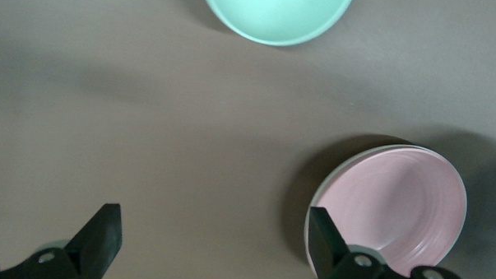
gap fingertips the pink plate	12 inches
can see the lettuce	no
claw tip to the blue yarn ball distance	not in frame
